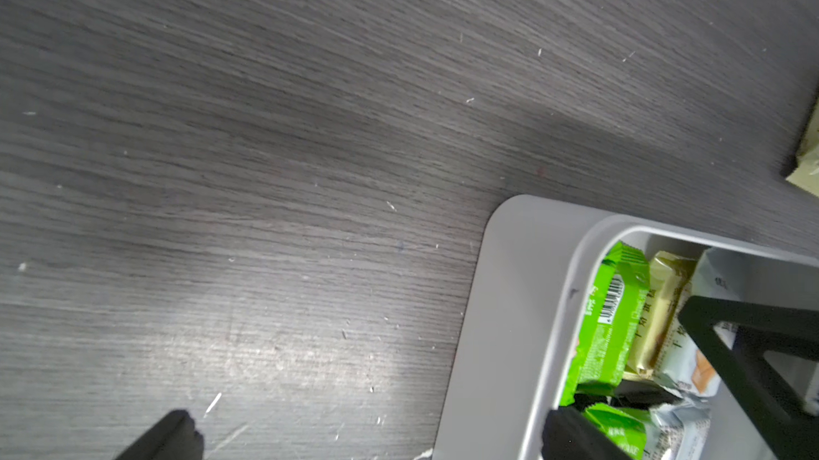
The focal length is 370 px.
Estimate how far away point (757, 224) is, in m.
0.260
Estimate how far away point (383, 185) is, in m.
0.159
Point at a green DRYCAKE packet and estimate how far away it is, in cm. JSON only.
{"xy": [622, 279], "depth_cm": 19.1}
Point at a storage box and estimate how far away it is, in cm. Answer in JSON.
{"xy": [548, 239], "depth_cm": 14.4}
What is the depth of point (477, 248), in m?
0.182
